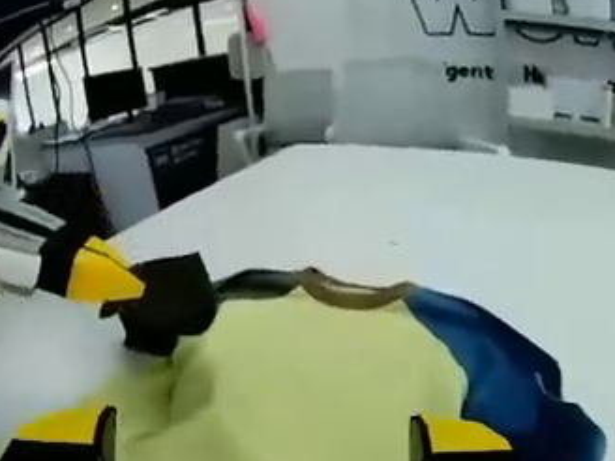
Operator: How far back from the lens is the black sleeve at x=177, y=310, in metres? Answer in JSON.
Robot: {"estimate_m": 0.24}
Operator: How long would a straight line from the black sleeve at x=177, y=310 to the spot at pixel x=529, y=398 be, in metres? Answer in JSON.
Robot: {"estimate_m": 0.28}
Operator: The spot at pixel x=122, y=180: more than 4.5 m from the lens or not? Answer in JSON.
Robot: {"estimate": false}
